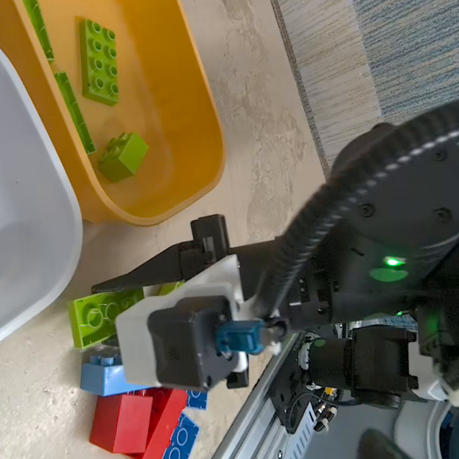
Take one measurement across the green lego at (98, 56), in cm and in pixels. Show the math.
Real size ≈ 6.5 cm
Opposite edges: (96, 22), (101, 101)
Apparent size = √((101 − 96)² + (101 − 22)²) = 79 px
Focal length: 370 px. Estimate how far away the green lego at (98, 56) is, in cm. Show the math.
Depth = focal length × real size ÷ apparent size = 370 × 6.5 ÷ 79 = 30.4 cm
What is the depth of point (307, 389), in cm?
51.2
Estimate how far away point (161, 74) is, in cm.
36.0
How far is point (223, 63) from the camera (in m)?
0.486
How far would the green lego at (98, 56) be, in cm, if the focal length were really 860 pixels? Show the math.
Depth = focal length × real size ÷ apparent size = 860 × 6.5 ÷ 79 = 70.8 cm
